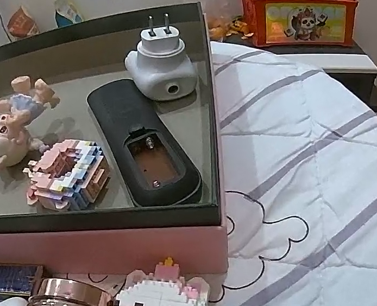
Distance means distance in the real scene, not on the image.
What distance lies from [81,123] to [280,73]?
182 millimetres

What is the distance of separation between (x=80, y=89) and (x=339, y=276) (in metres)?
0.279

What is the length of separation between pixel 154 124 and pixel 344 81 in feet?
2.800

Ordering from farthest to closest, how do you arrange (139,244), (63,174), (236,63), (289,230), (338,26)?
(338,26) > (236,63) > (63,174) > (289,230) > (139,244)

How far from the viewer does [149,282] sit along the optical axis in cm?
15.0

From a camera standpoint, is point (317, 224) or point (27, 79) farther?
point (27, 79)

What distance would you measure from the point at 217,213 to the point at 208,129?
0.117 m

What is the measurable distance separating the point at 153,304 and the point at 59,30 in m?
0.288

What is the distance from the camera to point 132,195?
0.684 ft

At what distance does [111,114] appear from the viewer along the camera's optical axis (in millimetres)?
260

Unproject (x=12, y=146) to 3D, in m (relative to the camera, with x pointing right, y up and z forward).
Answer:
(-0.134, 0.009, 0.233)

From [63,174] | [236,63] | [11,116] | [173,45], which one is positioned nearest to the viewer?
[63,174]

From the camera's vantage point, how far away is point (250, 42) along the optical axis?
992mm

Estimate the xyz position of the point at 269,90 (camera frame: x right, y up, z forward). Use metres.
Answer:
(0.068, 0.054, 0.276)

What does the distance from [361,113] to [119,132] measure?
19.2 cm

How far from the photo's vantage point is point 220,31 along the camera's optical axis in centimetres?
98.9

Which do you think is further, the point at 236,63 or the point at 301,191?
the point at 236,63

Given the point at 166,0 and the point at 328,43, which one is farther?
the point at 166,0

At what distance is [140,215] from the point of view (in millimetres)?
141

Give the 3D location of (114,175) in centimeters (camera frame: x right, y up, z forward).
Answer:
(-5.2, -1.5, 23.0)

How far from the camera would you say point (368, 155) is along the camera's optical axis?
0.715 ft

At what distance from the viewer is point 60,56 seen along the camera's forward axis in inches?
12.95

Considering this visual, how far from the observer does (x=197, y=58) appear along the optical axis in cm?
32.3
